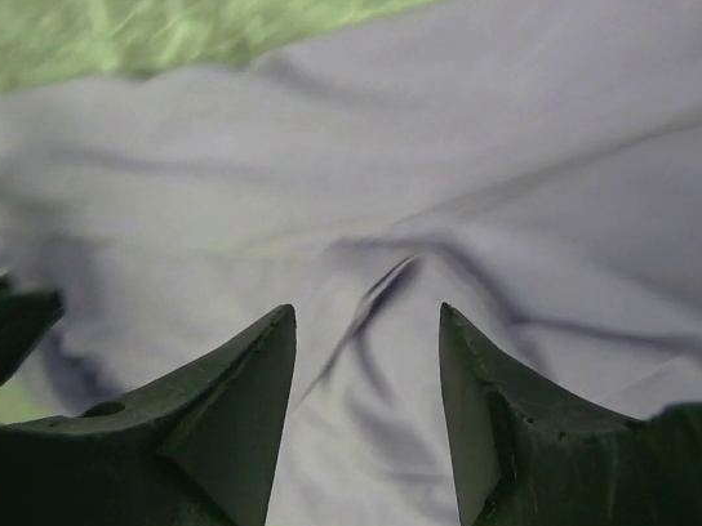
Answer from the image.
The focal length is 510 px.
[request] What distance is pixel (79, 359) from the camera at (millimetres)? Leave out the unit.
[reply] 395
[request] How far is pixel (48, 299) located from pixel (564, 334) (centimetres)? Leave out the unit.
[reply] 33.5
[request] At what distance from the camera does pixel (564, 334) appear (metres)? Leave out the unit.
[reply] 0.181
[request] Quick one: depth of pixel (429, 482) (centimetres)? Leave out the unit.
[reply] 24.1
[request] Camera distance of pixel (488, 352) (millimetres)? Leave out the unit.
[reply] 103
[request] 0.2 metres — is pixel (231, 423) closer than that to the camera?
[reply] Yes.
